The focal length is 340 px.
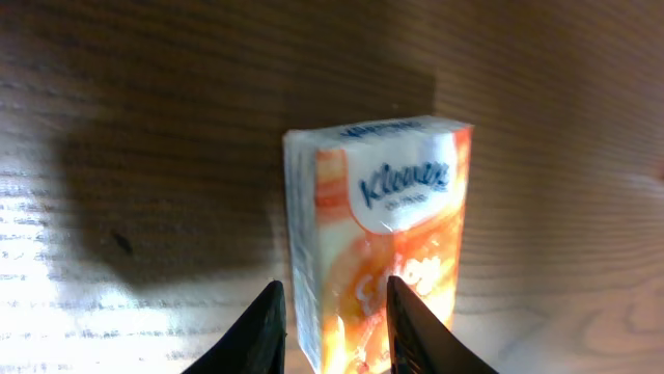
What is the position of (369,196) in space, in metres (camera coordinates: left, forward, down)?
(-0.011, 0.088, 0.003)

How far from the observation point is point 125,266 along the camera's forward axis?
0.287ft

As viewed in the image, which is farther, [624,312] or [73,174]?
[624,312]

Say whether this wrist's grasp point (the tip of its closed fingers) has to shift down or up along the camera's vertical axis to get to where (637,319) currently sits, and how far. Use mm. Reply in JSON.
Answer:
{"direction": "down", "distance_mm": 80}

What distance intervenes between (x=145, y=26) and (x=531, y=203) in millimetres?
173

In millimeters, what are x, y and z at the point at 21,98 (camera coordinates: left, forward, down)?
(64, 69, -18)

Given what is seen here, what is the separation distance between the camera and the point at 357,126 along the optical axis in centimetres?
10.5

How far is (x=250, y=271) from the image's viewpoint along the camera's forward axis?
105 mm

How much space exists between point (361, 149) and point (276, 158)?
28mm

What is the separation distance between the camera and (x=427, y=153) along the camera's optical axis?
94mm

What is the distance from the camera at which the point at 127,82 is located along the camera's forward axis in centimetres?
7.7

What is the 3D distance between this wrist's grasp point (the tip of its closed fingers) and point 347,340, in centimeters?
1.1

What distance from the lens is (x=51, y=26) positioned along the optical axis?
68 mm

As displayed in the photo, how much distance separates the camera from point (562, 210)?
180 mm

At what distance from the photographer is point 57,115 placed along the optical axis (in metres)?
0.073

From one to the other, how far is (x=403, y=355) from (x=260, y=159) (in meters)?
0.062

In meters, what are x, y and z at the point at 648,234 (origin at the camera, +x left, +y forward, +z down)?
(-0.236, 0.246, 0.036)

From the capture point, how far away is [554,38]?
5.49 inches

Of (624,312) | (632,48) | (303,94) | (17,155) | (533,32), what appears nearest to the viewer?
(17,155)

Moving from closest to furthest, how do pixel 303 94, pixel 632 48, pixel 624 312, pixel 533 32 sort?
pixel 303 94, pixel 533 32, pixel 632 48, pixel 624 312

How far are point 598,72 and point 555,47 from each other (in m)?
0.039

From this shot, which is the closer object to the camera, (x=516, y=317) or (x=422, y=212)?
(x=422, y=212)

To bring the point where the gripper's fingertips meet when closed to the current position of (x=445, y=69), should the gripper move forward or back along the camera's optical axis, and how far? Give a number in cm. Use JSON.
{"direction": "forward", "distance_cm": 2.3}

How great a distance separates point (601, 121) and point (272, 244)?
18.1cm

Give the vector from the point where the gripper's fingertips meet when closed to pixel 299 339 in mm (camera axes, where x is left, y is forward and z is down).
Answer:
(10, 21, 18)

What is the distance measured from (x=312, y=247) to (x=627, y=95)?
0.197 meters

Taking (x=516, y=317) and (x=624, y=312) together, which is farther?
(x=624, y=312)
